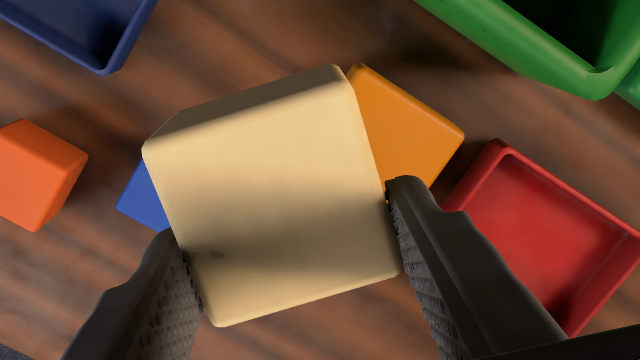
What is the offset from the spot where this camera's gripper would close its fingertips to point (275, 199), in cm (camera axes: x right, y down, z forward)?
(-0.4, -1.3, -2.5)

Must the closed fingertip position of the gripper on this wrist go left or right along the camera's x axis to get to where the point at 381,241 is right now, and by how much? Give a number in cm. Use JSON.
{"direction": "right", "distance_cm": 2.5}

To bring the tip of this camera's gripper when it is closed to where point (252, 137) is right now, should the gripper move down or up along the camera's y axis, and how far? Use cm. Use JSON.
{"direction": "up", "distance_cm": 2.9}

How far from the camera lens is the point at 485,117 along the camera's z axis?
481 millimetres

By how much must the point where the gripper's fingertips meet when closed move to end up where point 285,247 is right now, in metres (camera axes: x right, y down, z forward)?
(-0.002, 0.001, -0.020)

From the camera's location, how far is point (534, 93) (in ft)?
1.56

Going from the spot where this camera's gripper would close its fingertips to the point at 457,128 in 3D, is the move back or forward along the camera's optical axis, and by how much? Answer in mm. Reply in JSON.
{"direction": "forward", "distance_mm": 261}

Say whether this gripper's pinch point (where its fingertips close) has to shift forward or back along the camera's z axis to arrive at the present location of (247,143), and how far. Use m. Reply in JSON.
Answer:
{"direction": "back", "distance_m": 0.030}

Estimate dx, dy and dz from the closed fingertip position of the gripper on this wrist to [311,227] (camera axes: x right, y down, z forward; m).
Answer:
(0.006, -0.005, -0.022)

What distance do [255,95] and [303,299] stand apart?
62 mm

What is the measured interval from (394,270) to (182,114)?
0.268 feet

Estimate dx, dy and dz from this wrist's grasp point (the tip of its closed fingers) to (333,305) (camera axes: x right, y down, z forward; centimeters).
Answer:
(2.0, 9.6, 34.5)

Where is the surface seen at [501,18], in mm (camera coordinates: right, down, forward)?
(106, -94, 341)

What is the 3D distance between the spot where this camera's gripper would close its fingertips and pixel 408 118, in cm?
27.2

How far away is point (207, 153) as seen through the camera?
15.6 cm

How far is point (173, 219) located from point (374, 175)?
57 mm

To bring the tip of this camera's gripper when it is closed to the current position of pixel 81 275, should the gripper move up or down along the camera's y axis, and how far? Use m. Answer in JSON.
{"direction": "down", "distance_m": 0.066}

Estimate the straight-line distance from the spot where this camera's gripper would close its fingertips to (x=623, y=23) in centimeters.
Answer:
28.3

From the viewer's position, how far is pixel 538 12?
436 mm

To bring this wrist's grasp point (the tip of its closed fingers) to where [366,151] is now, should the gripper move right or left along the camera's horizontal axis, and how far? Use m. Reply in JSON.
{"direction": "right", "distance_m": 0.021}
